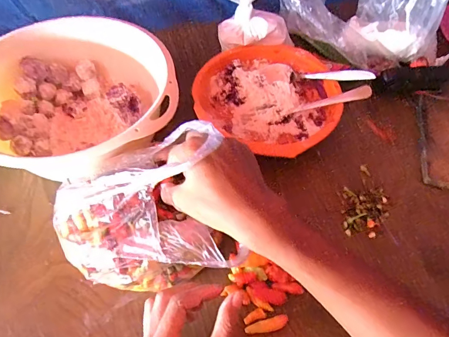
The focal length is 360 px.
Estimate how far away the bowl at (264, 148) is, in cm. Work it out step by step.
Edge pixels: (193, 106), (344, 106)
Real size ≈ 21.4 cm
Apparent size = 344 - 193 = 151 px
Depth = focal length · real size / apparent size = 360 · 21.4 / 151 = 51.0 cm
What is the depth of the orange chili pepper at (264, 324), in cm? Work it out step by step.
Edge pixels: (245, 332), (288, 318)
Real size ≈ 4.6 cm
Apparent size = √((288 - 245)² + (332 - 318)²) = 45 px
Depth = focal length · real size / apparent size = 360 · 4.6 / 45 = 36.8 cm
